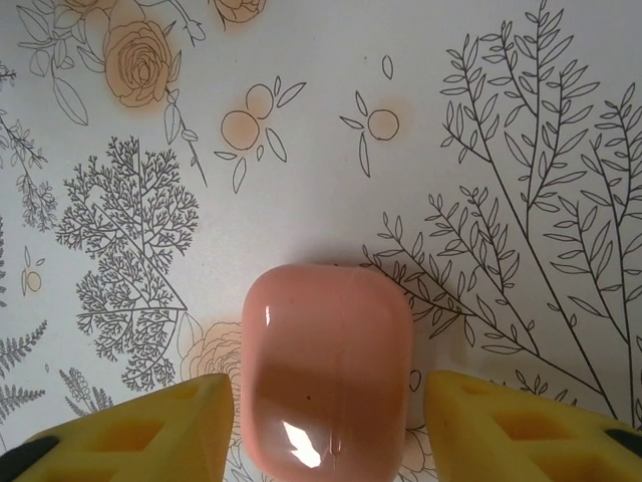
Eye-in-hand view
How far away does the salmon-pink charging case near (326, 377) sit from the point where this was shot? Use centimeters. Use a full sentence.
In camera coordinates, the salmon-pink charging case near (326, 377) has a depth of 9 cm.
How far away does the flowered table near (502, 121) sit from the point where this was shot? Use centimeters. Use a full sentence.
In camera coordinates, the flowered table near (502, 121) has a depth of 9 cm.
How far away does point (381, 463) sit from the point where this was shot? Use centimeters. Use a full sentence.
In camera coordinates, point (381, 463) has a depth of 9 cm.
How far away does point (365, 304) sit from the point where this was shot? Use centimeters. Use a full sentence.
In camera coordinates, point (365, 304) has a depth of 9 cm.
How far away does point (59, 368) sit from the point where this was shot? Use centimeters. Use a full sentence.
In camera coordinates, point (59, 368) has a depth of 15 cm.
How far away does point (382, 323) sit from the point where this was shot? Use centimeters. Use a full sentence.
In camera coordinates, point (382, 323) has a depth of 9 cm.
